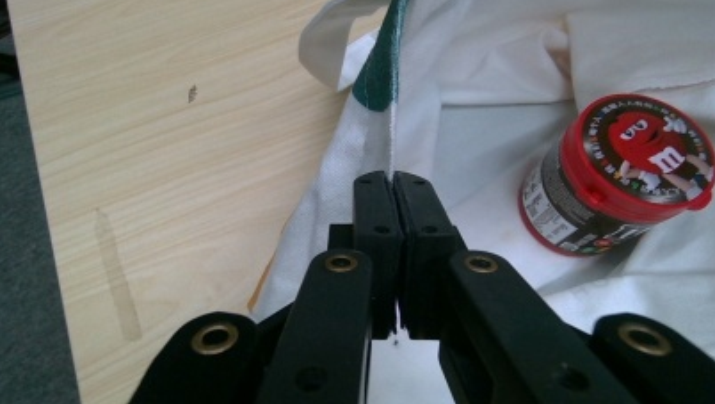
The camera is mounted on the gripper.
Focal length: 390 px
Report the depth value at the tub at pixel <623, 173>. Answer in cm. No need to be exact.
17 centimetres

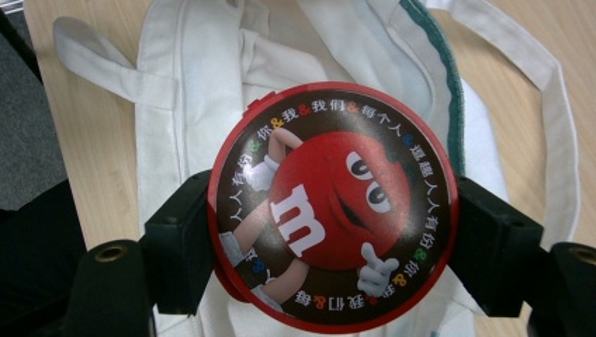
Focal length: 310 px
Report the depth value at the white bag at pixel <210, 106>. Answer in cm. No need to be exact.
25 centimetres

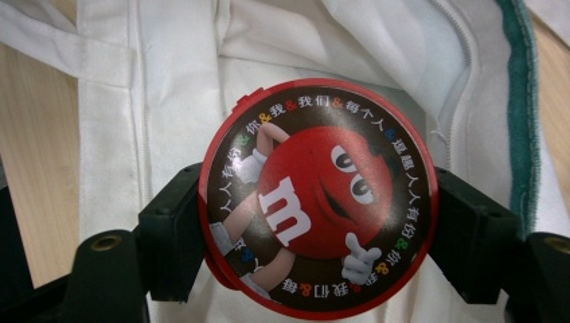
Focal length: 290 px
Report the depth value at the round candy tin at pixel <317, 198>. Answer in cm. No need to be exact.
7 centimetres

